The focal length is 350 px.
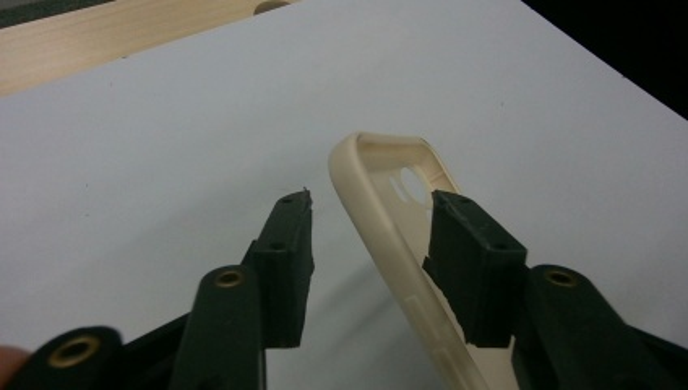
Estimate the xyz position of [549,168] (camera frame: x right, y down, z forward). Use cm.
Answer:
(16.7, -2.2, 28.5)

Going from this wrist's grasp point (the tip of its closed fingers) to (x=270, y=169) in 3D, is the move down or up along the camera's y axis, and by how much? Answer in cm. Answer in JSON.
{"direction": "up", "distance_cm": 2.5}

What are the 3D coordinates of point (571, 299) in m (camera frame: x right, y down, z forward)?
(0.040, 0.018, 0.061)

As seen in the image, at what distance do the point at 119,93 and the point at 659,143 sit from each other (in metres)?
0.455

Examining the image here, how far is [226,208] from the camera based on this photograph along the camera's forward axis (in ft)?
0.731

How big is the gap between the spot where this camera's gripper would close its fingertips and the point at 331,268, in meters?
0.111

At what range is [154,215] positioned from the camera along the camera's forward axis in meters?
0.213

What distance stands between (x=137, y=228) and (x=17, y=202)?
6.9 cm

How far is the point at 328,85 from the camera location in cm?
28.9

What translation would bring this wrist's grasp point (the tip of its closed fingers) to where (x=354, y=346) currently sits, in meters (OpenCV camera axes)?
(-0.003, 0.077, 0.083)

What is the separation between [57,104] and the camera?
23.8 cm

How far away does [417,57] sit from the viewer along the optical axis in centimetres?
32.4

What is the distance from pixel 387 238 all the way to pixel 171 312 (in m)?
0.152

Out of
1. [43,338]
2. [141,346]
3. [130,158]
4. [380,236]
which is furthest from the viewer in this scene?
[130,158]

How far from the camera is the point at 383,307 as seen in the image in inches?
8.27

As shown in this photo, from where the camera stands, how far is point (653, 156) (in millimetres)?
309

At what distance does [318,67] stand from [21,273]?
0.786 feet

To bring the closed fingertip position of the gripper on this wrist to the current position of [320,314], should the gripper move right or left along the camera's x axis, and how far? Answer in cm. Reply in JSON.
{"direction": "left", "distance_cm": 2.3}

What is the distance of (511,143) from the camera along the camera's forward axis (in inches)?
11.46

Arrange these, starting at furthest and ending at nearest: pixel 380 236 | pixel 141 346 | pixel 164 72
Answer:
pixel 164 72
pixel 380 236
pixel 141 346

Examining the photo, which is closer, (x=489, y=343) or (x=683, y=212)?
(x=489, y=343)

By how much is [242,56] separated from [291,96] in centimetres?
5.8

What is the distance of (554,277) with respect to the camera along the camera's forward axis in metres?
0.068

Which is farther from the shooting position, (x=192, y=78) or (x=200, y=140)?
(x=192, y=78)

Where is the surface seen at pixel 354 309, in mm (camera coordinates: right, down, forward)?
(6, 67, 207)

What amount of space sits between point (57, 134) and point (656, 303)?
420mm

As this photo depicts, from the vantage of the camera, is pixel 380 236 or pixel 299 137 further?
pixel 299 137
